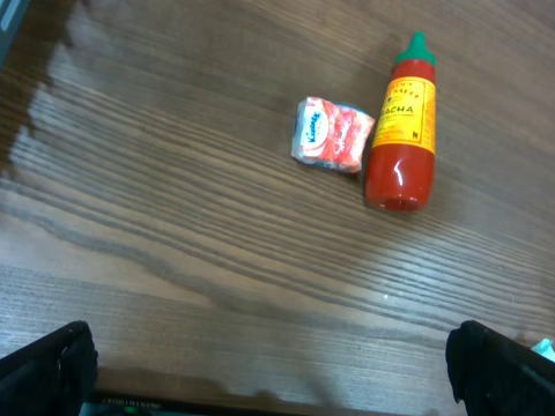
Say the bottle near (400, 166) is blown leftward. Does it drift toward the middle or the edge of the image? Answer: The middle
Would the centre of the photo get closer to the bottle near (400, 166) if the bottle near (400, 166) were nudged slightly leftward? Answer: Yes
